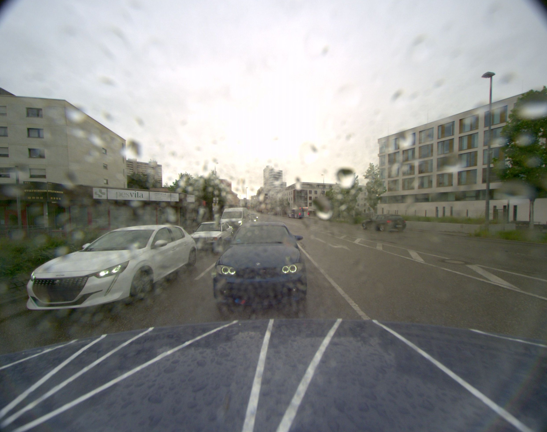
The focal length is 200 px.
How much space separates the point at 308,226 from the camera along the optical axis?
2554cm

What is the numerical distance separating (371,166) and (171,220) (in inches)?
977

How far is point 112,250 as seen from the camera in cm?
516

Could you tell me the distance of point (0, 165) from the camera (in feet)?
86.9

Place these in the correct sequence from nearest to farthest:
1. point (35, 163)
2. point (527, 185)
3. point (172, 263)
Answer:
point (172, 263), point (527, 185), point (35, 163)

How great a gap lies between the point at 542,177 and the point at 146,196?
25826mm

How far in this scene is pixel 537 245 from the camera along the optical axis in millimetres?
9445

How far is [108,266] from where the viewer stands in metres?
3.66

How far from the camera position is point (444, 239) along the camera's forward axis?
40.2ft

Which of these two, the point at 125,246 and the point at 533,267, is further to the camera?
the point at 533,267

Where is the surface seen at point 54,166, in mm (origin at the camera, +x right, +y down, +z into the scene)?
(-30238, -6796, 27631)

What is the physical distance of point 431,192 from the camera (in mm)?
42712

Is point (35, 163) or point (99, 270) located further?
point (35, 163)

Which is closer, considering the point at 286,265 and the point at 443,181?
the point at 286,265

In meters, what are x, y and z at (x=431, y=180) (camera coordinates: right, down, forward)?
(33.24, -7.51, 42.58)

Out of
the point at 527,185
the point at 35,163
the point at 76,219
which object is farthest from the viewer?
the point at 35,163

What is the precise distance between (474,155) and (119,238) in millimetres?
54327

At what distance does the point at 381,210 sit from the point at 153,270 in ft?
183

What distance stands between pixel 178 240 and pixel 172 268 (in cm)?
102

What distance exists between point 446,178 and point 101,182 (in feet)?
213

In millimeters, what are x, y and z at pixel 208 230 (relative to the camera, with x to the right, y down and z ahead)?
(-3800, 838, 11744)

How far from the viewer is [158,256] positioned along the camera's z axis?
15.3 ft

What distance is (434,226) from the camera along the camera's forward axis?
1582cm
